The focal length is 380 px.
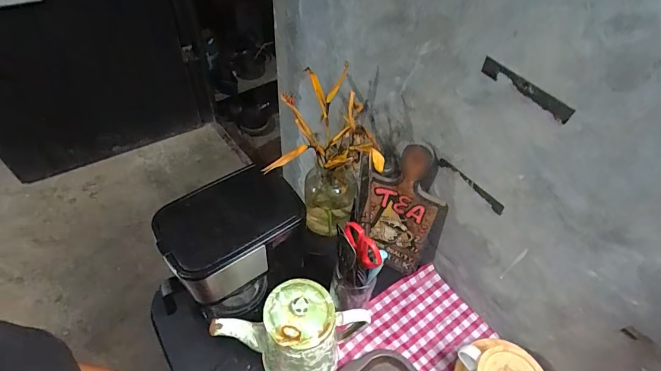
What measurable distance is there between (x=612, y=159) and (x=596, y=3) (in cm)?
16.1

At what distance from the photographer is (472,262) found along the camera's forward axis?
27.04 inches

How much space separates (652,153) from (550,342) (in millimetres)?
379

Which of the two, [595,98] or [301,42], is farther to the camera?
[301,42]

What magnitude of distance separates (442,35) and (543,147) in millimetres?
200

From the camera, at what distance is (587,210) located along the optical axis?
45.9 cm

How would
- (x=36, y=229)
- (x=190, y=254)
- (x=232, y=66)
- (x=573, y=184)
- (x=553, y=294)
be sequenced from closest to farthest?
(x=573, y=184)
(x=190, y=254)
(x=553, y=294)
(x=36, y=229)
(x=232, y=66)

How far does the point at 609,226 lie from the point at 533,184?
96mm

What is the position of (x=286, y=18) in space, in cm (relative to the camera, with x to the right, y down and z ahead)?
(-9.4, -36.0, 81.0)

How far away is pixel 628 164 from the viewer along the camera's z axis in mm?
396

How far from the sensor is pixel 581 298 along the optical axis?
0.530 m

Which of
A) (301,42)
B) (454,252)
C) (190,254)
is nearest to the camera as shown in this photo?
(190,254)

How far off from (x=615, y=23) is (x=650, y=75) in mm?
58

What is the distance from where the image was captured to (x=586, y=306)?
1.735 feet

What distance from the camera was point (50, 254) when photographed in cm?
153.5

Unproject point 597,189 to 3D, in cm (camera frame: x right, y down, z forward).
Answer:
(31.0, 0.5, 43.7)

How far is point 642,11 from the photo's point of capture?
1.091 feet

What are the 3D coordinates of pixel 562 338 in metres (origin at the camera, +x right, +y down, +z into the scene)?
(0.364, 0.240, 0.590)

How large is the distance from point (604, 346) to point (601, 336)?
1.8cm

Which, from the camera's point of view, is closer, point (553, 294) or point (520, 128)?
point (520, 128)

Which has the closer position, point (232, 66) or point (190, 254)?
point (190, 254)

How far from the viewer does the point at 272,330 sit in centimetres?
49.6

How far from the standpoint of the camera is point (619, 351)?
0.519 metres
